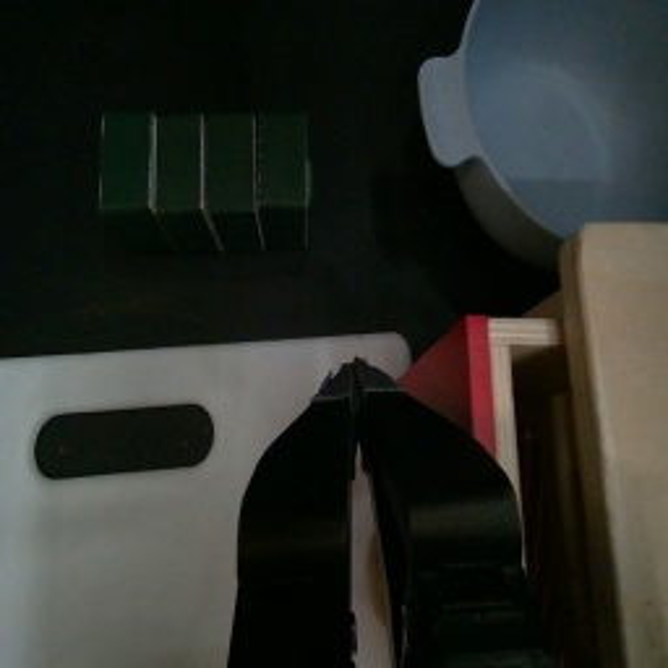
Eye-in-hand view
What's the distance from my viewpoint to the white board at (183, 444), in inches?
Depth: 7.6 inches.
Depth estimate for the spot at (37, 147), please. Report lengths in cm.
Estimated at 22.5 centimeters.
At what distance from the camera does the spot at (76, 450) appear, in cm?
The depth is 19.0 centimeters.
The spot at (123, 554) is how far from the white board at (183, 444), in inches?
roughly 1.7 inches
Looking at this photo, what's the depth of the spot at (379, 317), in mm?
That's 216 millimeters.
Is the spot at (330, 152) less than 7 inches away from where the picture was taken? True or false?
false
